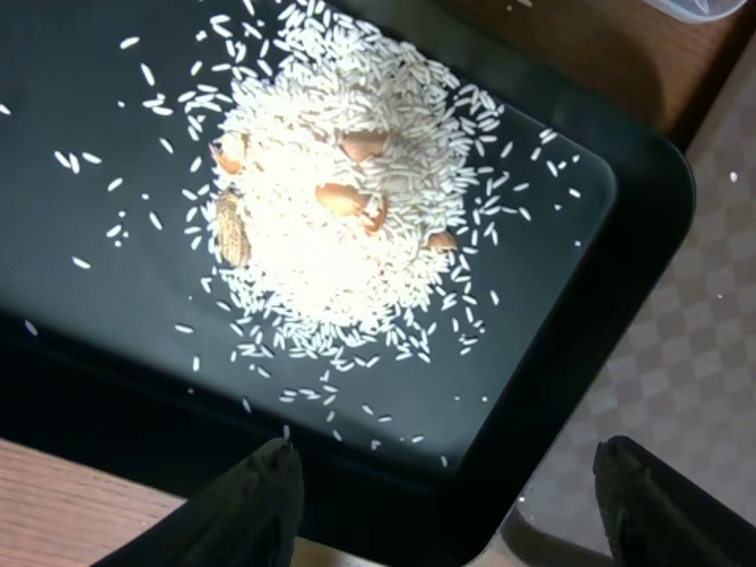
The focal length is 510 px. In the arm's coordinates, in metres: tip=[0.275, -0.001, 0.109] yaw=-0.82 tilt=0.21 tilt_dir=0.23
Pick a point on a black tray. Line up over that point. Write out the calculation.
Black tray: pixel (57, 392)
Going straight down, the gripper lands at: (412, 292)
Offset right in the picture ≈ -0.133 m
Offset up in the picture ≈ -0.033 m
Picture right, in the arm's axes = (cos(yaw), sin(yaw)) = (cos(-0.82), sin(-0.82)) = (0.682, -0.731)
Picture up, in the arm's axes = (-sin(yaw), cos(yaw)) = (0.731, 0.682)
Move = offset right × picture right + offset up × picture up = -0.133 × (0.682, -0.731) + (-0.033) × (0.731, 0.682) = (-0.115, 0.075) m
Goal = tip + move = (0.275, -0.001) + (-0.115, 0.075) = (0.160, 0.074) m
Distance to move = √((-0.115)² + 0.075²) = 0.137 m
Lined up before the move (within 0.02 m)? 0.137 ≥ 0.02, so no
